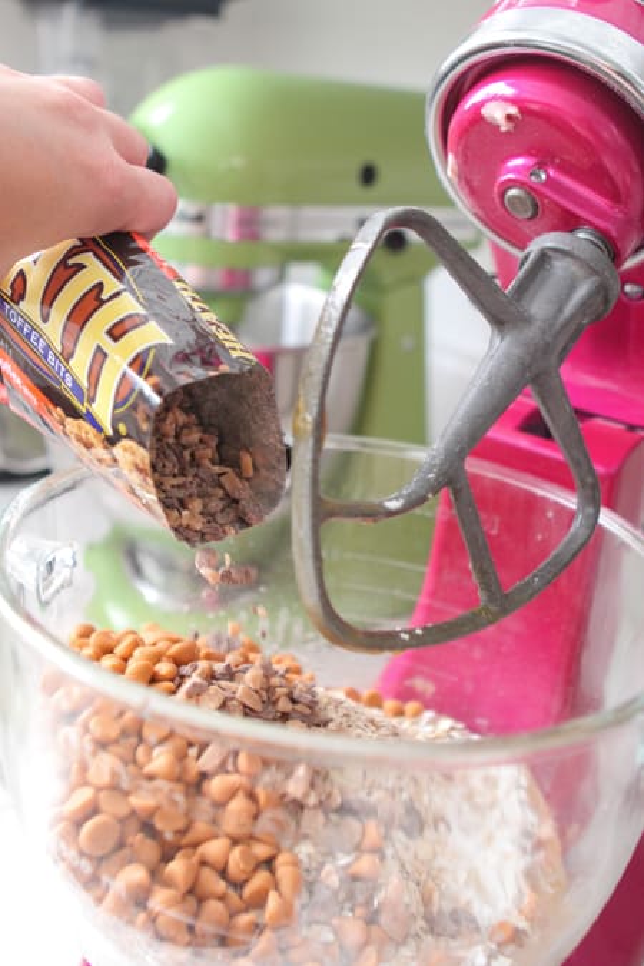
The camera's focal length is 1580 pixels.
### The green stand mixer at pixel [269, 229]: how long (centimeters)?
35.7 centimetres

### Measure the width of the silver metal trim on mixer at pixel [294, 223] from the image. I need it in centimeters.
2.2 centimetres

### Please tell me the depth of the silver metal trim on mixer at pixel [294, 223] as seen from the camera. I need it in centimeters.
102.0 centimetres

